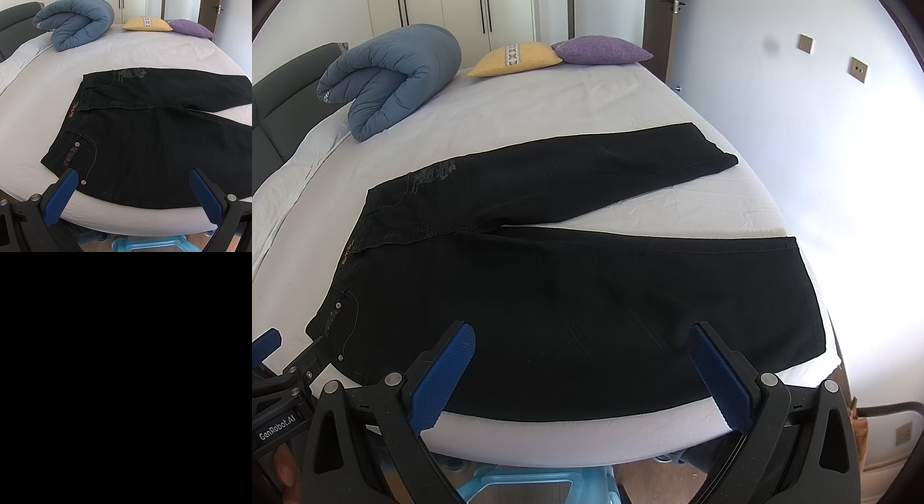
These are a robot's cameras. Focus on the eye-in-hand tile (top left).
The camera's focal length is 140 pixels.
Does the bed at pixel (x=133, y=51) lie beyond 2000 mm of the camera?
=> No.
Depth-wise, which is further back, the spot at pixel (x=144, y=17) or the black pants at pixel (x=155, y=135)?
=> The spot at pixel (x=144, y=17).
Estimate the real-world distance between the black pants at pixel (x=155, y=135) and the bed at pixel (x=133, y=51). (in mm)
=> 601 mm.
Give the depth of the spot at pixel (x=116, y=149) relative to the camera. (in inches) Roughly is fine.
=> 13 in.
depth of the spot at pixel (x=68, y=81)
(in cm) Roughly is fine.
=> 56 cm.
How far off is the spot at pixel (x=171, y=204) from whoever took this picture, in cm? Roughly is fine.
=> 24 cm.
